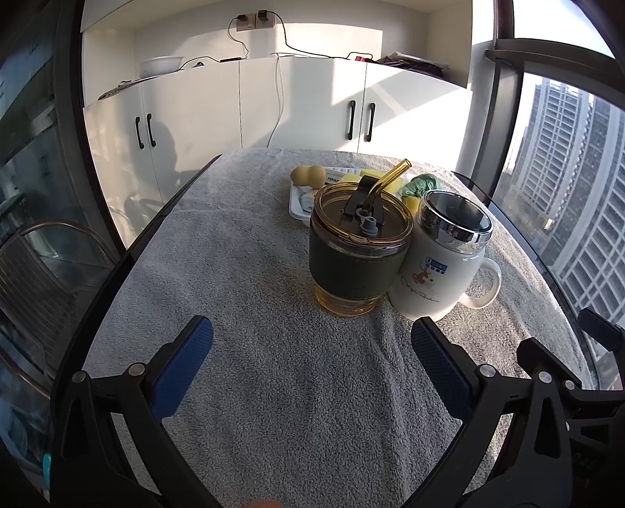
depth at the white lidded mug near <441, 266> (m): 0.183
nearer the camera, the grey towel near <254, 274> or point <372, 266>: point <372, 266>
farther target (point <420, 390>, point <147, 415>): point <420, 390>
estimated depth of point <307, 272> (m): 0.284
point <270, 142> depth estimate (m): 0.718
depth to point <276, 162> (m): 0.559
